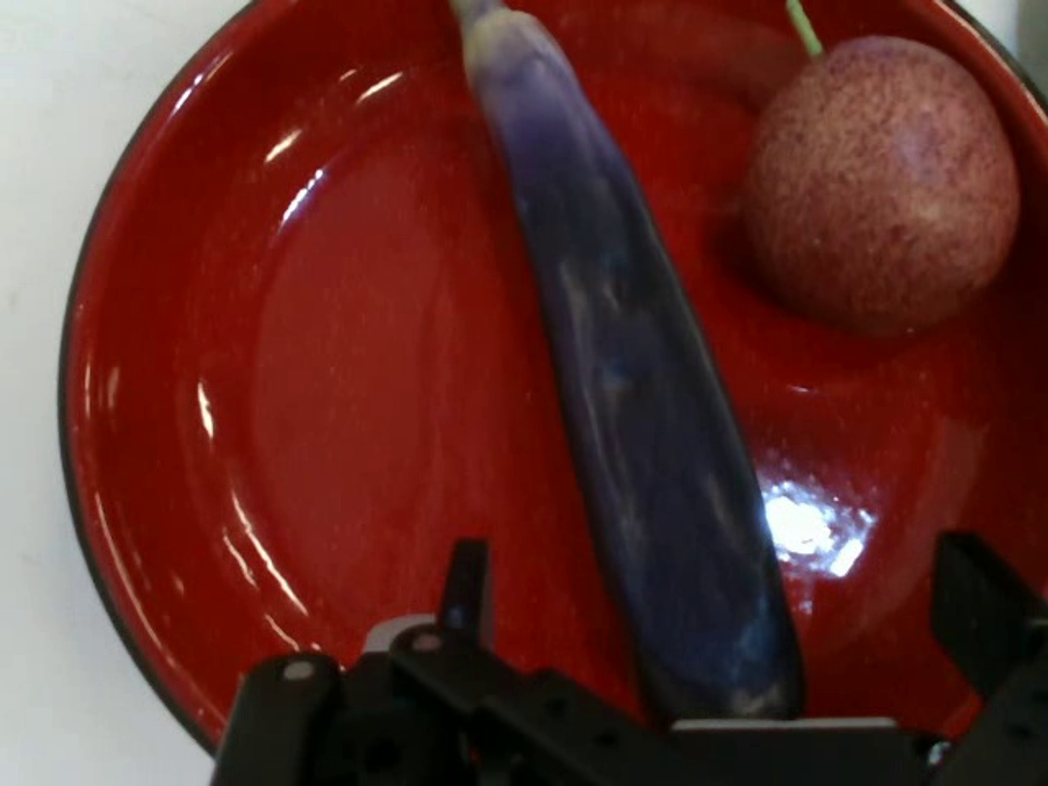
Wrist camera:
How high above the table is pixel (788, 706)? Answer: It's 1.4 in up.
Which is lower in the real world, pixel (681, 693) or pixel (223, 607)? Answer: Pixel (223, 607) is lower.
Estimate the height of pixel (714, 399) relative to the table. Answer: Its height is 1.5 in.
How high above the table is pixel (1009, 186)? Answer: It's 1.8 in up.
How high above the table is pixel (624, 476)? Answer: It's 1.5 in up.
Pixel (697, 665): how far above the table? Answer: Its height is 1.6 in.
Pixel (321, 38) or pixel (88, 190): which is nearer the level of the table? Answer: Pixel (88, 190) is lower.
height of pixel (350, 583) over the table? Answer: It's 0.0 in up.
